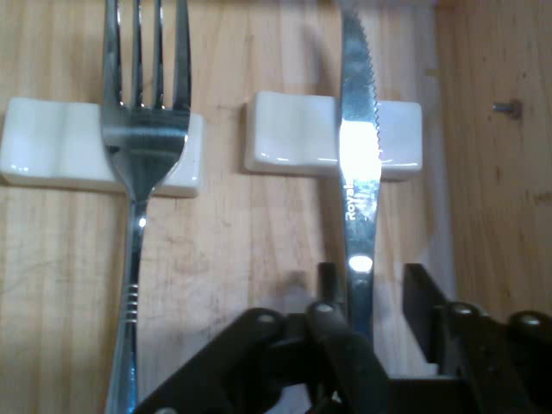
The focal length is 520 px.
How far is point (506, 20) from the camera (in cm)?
20.8
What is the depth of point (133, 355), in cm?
19.7
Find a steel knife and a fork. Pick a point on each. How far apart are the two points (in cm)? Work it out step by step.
Steel knife: pixel (358, 155), depth ≈ 21.5 cm
Fork: pixel (142, 130), depth ≈ 19.7 cm
Offset in the image plane ≈ 8.4 cm
Depth offset = 21.5 − 19.7 = 1.8 cm
Total distance = √(offset in the image plane² + depth offset²) = √(8.4² + 1.8²) = 8.6 cm
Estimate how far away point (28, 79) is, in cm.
21.8
